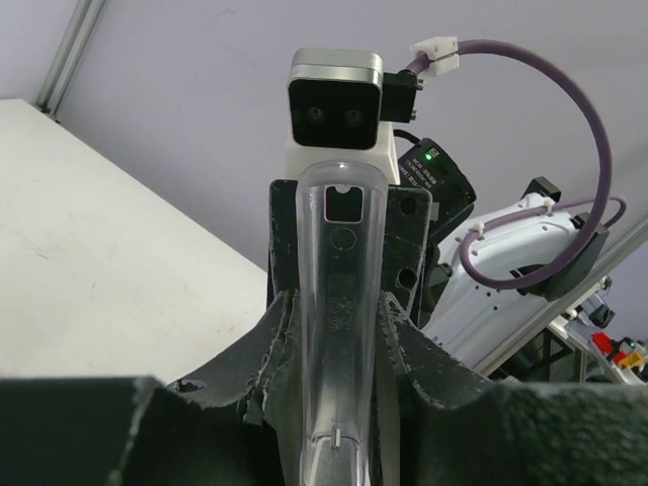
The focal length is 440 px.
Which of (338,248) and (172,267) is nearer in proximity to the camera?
(338,248)

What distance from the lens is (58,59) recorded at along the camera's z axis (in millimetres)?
810

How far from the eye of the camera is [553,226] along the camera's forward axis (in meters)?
0.43

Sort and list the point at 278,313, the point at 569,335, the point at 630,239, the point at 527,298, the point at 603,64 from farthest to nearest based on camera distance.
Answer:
1. the point at 569,335
2. the point at 630,239
3. the point at 603,64
4. the point at 527,298
5. the point at 278,313

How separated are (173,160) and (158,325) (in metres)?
0.36

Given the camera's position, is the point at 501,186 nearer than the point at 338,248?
No

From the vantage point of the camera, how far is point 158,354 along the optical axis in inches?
22.05

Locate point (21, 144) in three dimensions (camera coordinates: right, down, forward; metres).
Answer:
(-0.486, -0.159, 0.728)

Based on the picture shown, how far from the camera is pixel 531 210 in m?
0.44

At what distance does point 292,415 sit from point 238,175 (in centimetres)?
76.1

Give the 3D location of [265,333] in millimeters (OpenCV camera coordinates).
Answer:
(-13, 21, 103)

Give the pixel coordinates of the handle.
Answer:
(345,305)

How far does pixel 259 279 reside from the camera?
83.6 cm

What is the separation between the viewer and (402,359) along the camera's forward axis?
0.279ft

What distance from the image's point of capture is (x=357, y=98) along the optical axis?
0.20 meters

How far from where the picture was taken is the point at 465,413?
0.04 m

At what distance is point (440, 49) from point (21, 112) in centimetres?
82.3

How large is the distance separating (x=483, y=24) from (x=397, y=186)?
1.941ft
